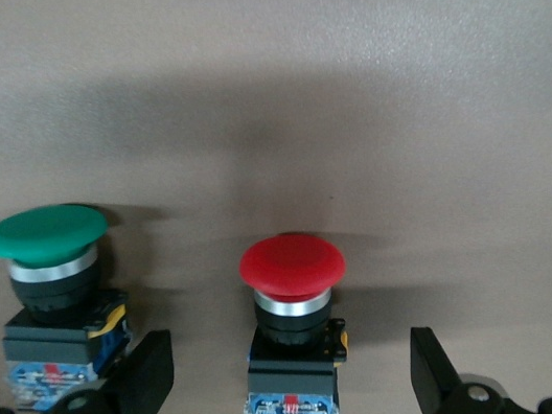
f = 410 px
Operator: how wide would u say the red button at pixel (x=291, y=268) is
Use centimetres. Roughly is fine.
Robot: 4 cm
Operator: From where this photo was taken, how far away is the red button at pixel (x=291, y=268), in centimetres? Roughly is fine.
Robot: 15 cm
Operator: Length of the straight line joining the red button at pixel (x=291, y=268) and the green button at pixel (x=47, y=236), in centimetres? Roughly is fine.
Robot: 9 cm
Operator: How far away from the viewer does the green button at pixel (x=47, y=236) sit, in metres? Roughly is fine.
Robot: 0.15 m
